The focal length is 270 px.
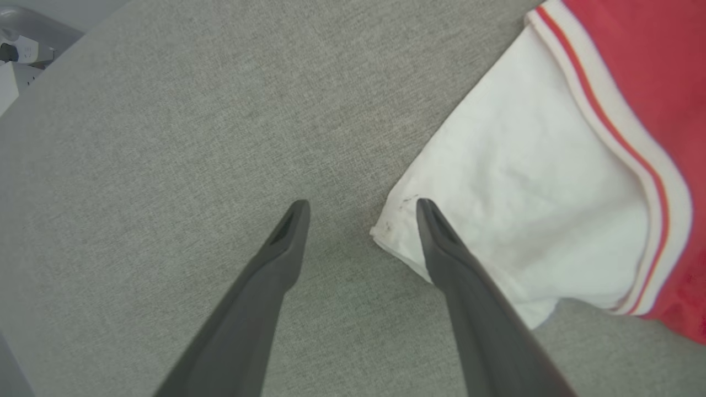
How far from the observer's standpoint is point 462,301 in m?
0.07

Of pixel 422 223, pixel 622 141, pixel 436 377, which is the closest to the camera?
pixel 422 223

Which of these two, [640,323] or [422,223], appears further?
[640,323]

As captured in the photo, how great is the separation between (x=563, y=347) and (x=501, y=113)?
12.4 cm

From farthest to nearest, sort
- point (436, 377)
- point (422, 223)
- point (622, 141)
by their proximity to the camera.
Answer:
1. point (436, 377)
2. point (622, 141)
3. point (422, 223)

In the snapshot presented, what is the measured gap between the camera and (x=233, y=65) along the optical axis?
14.3cm

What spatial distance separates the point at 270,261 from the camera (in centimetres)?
7.3

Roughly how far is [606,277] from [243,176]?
178 millimetres

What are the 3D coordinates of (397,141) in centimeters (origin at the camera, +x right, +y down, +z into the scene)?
(2.3, -2.4, 13.3)

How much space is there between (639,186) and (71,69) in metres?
0.32

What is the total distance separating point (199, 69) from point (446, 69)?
13.1 cm

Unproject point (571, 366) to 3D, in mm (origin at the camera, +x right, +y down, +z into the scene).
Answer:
(115, 94, 134)

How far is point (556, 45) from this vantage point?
12.2cm

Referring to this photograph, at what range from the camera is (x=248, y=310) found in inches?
2.50

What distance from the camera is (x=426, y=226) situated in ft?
0.30

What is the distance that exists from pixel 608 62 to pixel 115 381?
13.34 inches

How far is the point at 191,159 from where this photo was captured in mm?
147

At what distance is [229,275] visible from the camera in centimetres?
14.8

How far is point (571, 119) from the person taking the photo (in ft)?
0.41

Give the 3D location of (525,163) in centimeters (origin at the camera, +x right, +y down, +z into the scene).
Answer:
(8.3, -1.2, 12.6)

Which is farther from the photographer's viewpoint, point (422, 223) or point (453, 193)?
point (453, 193)

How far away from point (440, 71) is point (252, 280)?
0.12m

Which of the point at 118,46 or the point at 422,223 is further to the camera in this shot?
the point at 118,46
